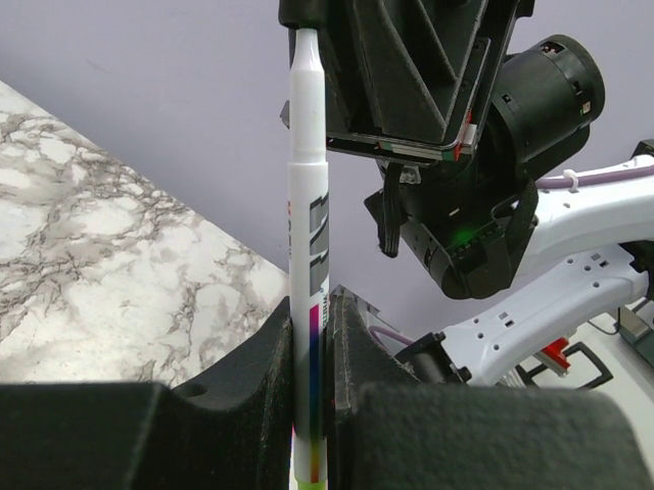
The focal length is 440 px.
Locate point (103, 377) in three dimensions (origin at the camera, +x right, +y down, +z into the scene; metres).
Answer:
(-0.178, 0.106, 0.354)

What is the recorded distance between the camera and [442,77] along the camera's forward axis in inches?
5.88

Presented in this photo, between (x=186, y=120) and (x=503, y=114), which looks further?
(x=186, y=120)

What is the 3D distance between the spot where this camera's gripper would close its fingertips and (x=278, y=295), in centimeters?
48.4

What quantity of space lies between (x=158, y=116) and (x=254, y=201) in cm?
18.2

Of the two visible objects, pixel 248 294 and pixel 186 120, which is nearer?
pixel 248 294

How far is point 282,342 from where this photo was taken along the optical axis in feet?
0.336

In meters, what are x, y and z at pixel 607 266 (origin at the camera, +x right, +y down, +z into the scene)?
(0.261, 0.020, 0.403)

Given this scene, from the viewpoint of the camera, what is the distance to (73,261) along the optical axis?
42.5 cm

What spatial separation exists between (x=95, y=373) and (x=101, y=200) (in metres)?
0.246

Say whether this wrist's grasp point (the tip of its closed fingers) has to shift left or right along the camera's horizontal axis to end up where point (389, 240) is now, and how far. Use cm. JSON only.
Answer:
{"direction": "right", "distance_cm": 4.0}

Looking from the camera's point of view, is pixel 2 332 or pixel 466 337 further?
pixel 466 337

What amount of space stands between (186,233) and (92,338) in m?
0.239

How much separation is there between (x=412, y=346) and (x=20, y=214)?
1.330 feet

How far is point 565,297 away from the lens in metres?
0.410

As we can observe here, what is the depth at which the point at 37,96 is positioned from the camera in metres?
0.625

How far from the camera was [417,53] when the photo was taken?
143 millimetres

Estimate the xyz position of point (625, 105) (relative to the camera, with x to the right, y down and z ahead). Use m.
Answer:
(0.435, -0.203, 0.631)

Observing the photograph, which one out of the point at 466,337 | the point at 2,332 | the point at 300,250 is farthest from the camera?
the point at 466,337

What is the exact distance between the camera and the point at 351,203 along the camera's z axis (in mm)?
698

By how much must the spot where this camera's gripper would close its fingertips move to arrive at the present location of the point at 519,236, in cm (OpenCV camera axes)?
(13.0, -2.6, 13.7)

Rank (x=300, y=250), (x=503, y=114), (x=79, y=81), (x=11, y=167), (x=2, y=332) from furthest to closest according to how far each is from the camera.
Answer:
(x=79, y=81)
(x=11, y=167)
(x=2, y=332)
(x=503, y=114)
(x=300, y=250)

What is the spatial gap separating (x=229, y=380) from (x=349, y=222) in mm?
638

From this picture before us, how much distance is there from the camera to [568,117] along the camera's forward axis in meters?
0.242

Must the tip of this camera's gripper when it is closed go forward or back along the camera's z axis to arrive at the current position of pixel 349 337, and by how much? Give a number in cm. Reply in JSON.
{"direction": "back", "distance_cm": 4.5}

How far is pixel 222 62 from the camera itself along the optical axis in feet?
1.996

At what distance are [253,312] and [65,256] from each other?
0.218 m
